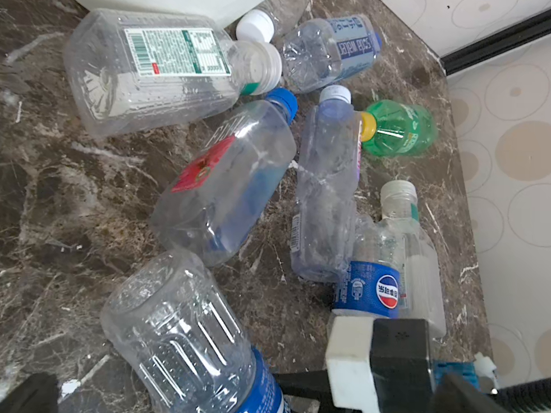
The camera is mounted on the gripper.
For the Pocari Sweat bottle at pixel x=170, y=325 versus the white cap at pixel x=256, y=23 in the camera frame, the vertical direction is down.
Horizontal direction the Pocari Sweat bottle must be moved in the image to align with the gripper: right.
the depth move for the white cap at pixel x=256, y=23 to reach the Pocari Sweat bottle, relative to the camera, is closer
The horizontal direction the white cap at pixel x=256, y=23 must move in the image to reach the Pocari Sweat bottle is left.
